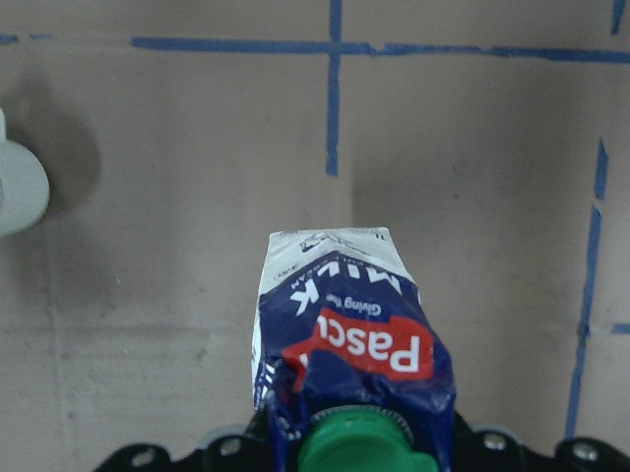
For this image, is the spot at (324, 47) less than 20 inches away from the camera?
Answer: yes
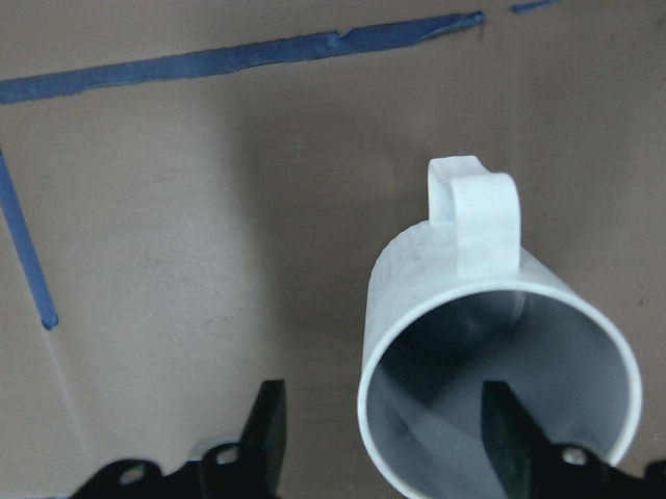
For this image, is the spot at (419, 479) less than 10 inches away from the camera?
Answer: yes
